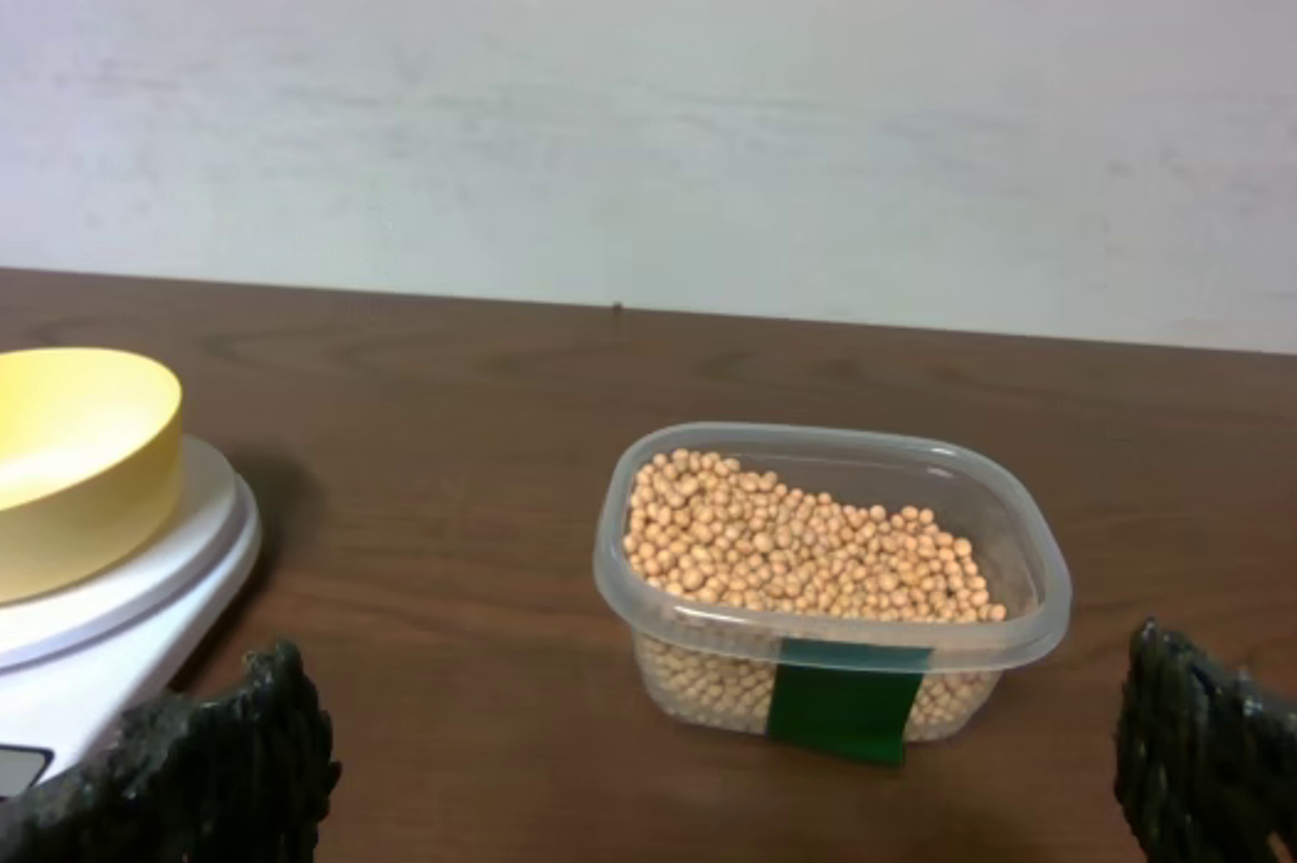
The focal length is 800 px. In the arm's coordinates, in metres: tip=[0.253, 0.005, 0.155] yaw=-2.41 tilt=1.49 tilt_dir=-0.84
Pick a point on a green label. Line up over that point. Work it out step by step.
Green label: at (839, 706)
Going straight down, the gripper lands: below the image
Error right in the image: about 0.051 m
Error up in the image: about 0.123 m
Image right, in the arm's axes = (cos(yaw), sin(yaw)) = (cos(-2.41), sin(-2.41)) = (-0.744, -0.668)
Image up, in the arm's axes = (-sin(yaw), cos(yaw)) = (0.668, -0.744)
Move = error right * image right + error up * image up = 0.051 * (-0.744, -0.668) + 0.123 * (0.668, -0.744) = (0.044, -0.126) m
Goal = tip + move = (0.253, 0.005) + (0.044, -0.126) = (0.297, -0.121) m
Length of the move = sqrt(0.044^2 + (-0.126)^2) = 0.133 m
Lined up already (within 0.02 m)? 0.133 >= 0.02, so no
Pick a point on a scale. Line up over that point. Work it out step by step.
Scale: at (38, 664)
Going straight down, the gripper lands: below the image
Error right in the image: about -0.216 m
Error up in the image: about 0.126 m
Image right, in the arm's axes = (cos(yaw), sin(yaw)) = (cos(-2.41), sin(-2.41)) = (-0.744, -0.668)
Image up, in the arm's axes = (-sin(yaw), cos(yaw)) = (0.668, -0.744)
Move = error right * image right + error up * image up = -0.216 * (-0.744, -0.668) + 0.126 * (0.668, -0.744) = (0.245, 0.051) m
Goal = tip + move = (0.253, 0.005) + (0.245, 0.051) = (0.498, 0.056) m
Length of the move = sqrt(0.245^2 + 0.051^2) = 0.250 m
Lined up already (within 0.02 m)? 0.250 >= 0.02, so no
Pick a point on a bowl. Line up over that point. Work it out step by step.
Bowl: at (50, 420)
Going straight down, the gripper lands: below the image
Error right in the image: about -0.263 m
Error up in the image: about 0.217 m
Image right, in the arm's axes = (cos(yaw), sin(yaw)) = (cos(-2.41), sin(-2.41)) = (-0.744, -0.668)
Image up, in the arm's axes = (-sin(yaw), cos(yaw)) = (0.668, -0.744)
Move = error right * image right + error up * image up = -0.263 * (-0.744, -0.668) + 0.217 * (0.668, -0.744) = (0.341, 0.014) m
Goal = tip + move = (0.253, 0.005) + (0.341, 0.014) = (0.594, 0.019) m
Length of the move = sqrt(0.341^2 + 0.014^2) = 0.341 m
Lined up already (within 0.02 m)? 0.341 >= 0.02, so no
